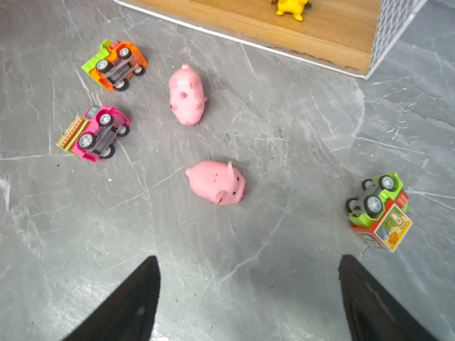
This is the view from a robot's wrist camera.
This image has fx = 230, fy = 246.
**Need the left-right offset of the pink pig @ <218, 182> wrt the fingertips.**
left: 23 mm

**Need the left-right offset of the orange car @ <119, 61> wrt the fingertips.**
left: 122 mm

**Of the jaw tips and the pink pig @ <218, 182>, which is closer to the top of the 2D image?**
the pink pig @ <218, 182>

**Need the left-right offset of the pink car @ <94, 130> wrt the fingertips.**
left: 128 mm

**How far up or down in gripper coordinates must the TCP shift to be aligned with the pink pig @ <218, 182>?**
down: 24 mm

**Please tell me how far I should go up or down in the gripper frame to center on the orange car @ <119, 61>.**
up: 50 mm

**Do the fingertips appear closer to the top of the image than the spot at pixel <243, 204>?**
no

